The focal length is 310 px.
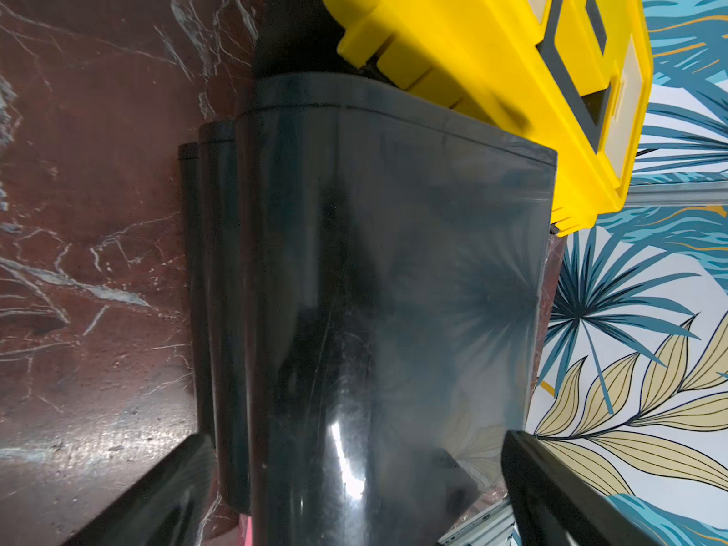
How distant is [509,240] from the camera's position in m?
0.159

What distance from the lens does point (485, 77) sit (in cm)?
16.4

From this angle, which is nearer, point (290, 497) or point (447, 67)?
point (290, 497)

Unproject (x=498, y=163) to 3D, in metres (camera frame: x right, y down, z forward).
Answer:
(0.062, -0.047, 0.142)

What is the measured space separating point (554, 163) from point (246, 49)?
9.19 inches

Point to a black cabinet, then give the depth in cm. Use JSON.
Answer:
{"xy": [392, 283], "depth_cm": 11.2}

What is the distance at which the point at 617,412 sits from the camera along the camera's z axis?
2.188 feet

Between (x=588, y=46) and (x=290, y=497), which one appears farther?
(x=588, y=46)

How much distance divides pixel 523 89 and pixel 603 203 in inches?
7.44

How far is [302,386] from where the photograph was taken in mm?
102

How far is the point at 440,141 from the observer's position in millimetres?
116

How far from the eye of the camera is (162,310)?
224 mm

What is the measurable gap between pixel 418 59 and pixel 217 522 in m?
0.369

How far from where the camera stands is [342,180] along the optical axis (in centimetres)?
9.3

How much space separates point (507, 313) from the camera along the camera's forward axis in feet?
0.549

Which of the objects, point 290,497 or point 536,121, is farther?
point 536,121

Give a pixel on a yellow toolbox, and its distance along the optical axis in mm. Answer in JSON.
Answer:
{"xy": [488, 71], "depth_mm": 161}

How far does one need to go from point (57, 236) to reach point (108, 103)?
0.084 meters

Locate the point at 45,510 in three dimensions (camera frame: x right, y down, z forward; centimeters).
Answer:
(-21.1, 14.7, 19.6)
